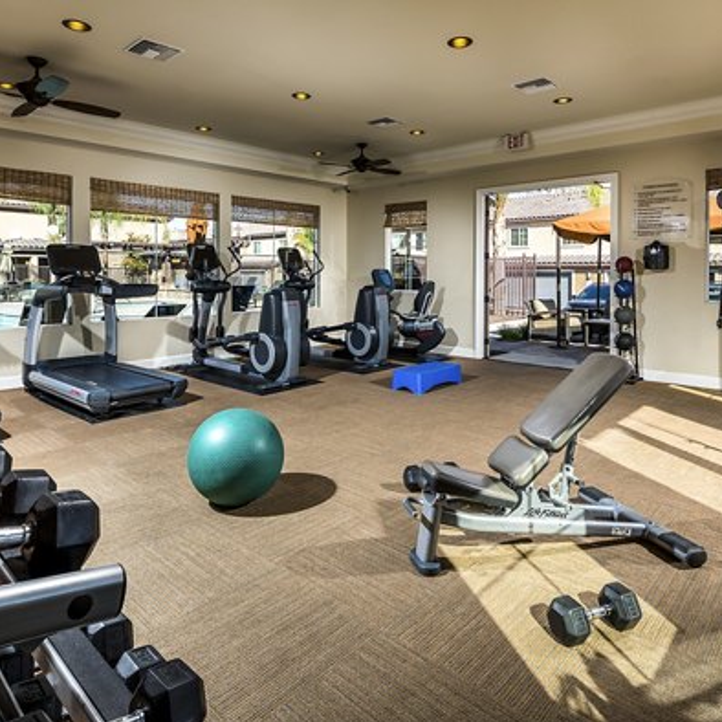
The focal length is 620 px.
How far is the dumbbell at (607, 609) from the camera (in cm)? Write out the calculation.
Edges: (547, 626), (639, 601)
Physical span ≈ 30.1 cm
Span in pixels = sqrt((639 - 547)^2 + (626 - 601)^2) = 95 px
Distance = focal length * physical span / span in pixels = 620 * 30.1 / 95 = 196.4 cm
